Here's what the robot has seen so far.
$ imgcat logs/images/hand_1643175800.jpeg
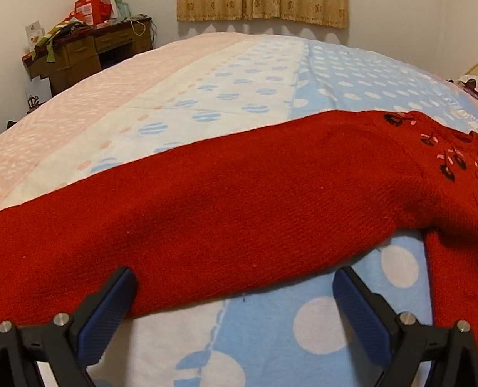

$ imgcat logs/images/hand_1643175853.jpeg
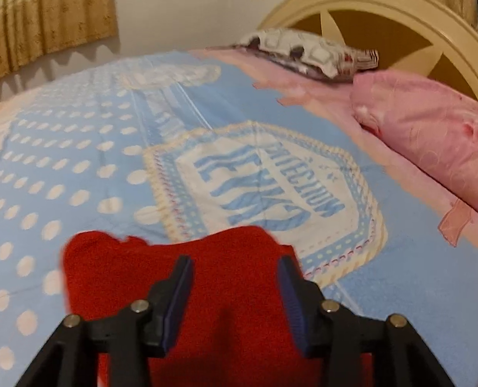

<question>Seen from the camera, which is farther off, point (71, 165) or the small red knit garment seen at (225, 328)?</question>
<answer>Point (71, 165).</answer>
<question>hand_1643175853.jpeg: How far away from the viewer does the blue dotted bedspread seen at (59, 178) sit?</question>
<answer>Around 28.9 cm.</answer>
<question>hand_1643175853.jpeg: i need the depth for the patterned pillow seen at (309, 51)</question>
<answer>Around 72.5 cm.</answer>
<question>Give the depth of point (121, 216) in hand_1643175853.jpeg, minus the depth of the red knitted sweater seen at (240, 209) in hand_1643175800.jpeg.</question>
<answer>11.5 cm.</answer>
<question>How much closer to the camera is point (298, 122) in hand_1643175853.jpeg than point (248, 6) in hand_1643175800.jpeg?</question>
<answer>105.5 cm.</answer>
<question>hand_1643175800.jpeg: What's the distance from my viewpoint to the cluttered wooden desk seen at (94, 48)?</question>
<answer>Around 122.9 cm.</answer>
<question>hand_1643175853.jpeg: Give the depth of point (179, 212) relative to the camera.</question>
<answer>Around 26.5 cm.</answer>
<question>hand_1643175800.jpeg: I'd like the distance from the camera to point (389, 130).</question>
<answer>Around 21.6 cm.</answer>
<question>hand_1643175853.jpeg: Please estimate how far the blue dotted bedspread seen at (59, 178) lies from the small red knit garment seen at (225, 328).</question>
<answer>Around 32.7 cm.</answer>
